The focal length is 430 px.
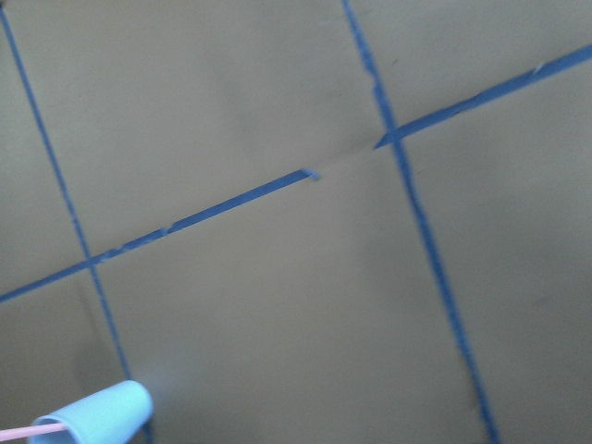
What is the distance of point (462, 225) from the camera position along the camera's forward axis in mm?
364

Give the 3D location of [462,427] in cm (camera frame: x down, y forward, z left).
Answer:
(18.7, 38.5, -15.0)

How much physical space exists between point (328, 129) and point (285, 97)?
5.3 cm

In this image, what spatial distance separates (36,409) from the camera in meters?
0.606

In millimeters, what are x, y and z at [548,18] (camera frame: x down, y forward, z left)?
(-153, 322, -190)

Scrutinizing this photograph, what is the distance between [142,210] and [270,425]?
27.8 centimetres

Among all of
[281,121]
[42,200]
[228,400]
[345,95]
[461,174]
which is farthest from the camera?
[42,200]

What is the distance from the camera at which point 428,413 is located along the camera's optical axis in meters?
0.396

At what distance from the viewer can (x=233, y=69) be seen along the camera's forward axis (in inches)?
16.73

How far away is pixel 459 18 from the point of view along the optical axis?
0.345 m

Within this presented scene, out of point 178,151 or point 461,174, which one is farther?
point 178,151

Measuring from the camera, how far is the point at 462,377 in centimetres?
38.0

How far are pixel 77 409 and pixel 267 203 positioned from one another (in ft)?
0.963

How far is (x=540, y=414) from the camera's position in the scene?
36.0 centimetres

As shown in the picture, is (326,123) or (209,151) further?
(209,151)

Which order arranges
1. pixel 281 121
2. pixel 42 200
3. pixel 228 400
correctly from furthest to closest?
pixel 42 200, pixel 228 400, pixel 281 121

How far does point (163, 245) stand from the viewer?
48.5 centimetres

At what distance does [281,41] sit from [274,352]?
311 millimetres

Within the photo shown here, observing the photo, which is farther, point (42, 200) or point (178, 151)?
point (42, 200)

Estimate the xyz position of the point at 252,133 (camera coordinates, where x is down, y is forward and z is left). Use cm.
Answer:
(-8.7, 42.7, 4.5)

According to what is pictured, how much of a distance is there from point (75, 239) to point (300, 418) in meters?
0.347

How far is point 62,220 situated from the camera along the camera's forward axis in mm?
539

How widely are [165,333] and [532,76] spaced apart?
0.449 metres
